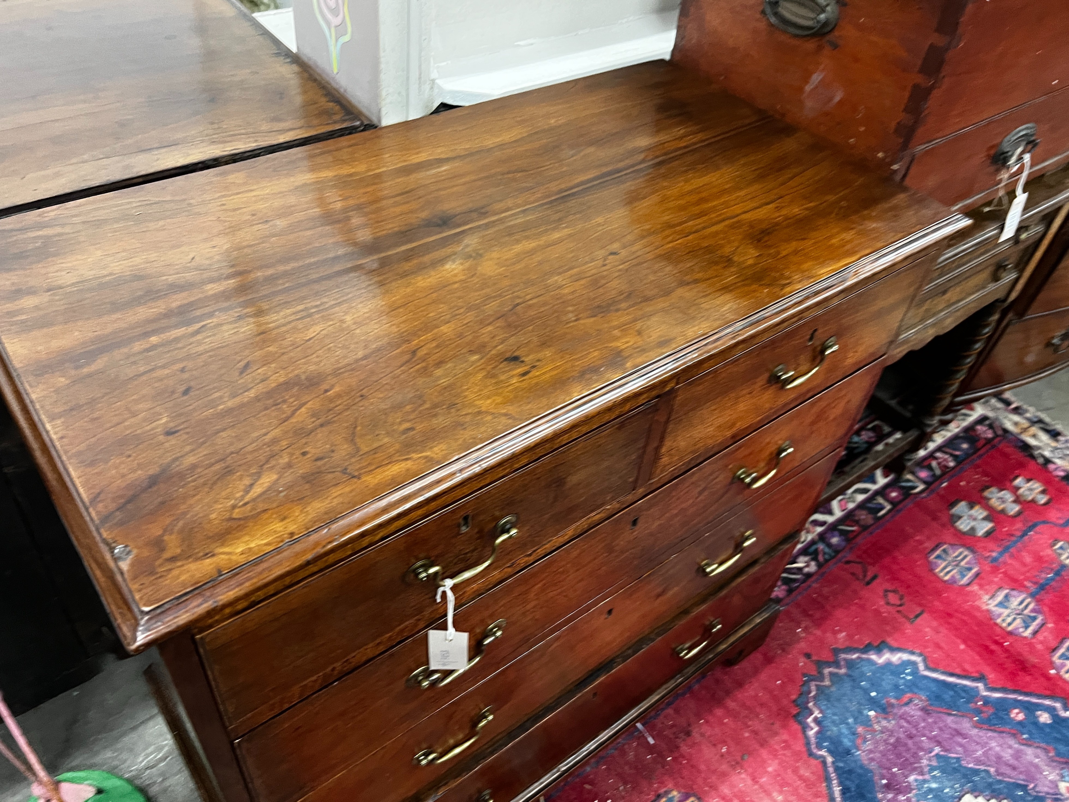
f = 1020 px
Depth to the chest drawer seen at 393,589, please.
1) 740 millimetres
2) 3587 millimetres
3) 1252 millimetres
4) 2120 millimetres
1)
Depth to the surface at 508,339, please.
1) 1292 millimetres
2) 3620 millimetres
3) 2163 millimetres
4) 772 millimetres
4)
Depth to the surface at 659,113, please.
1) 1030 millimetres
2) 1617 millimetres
1)
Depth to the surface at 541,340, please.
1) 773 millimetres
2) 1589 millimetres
1)
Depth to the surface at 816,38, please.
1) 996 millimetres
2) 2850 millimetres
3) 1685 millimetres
1)
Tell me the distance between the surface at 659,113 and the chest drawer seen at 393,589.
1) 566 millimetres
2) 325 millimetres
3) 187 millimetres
1)
